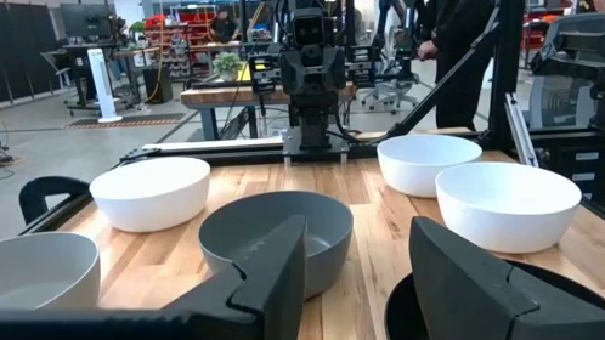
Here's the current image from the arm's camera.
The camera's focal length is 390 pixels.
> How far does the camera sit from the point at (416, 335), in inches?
12.0 in.
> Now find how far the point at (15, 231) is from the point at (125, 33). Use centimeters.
313.6 cm.
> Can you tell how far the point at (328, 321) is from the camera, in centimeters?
34.2 cm.
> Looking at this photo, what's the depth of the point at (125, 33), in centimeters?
476.7 cm.
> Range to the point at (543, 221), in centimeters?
37.9 cm.
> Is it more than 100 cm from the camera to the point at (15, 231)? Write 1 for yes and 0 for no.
1
